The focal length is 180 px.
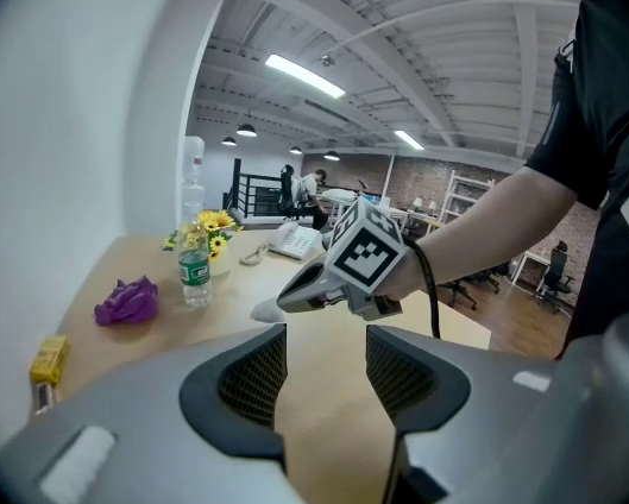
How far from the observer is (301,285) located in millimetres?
252

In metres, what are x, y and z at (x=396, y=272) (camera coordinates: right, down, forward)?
(0.099, 0.026, 0.206)

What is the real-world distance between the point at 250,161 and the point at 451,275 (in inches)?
248.70

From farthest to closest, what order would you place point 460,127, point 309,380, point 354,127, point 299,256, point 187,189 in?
point 354,127, point 460,127, point 187,189, point 299,256, point 309,380

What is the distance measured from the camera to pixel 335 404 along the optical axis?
234 millimetres

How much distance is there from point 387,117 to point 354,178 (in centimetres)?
232.6

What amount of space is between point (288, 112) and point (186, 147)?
4.20 m

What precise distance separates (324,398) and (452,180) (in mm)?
5226

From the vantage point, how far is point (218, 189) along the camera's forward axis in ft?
16.80

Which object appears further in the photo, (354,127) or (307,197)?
(354,127)

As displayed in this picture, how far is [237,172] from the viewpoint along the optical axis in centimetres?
380.6

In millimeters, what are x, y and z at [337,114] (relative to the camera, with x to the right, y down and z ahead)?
(518, -3322, 3651)

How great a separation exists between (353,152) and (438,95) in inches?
142.49

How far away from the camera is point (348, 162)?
562.8 cm

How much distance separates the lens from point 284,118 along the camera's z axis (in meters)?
4.28

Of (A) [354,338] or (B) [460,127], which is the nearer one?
(A) [354,338]

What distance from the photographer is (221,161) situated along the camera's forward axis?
192.60 inches

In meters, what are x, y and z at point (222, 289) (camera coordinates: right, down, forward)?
(-0.243, 0.101, 0.449)

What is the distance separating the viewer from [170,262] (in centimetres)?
49.9

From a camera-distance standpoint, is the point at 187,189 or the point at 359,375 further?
the point at 187,189

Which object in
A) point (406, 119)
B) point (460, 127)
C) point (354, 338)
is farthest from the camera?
point (406, 119)

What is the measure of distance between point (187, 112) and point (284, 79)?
8.659 ft

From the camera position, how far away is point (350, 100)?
3.15m
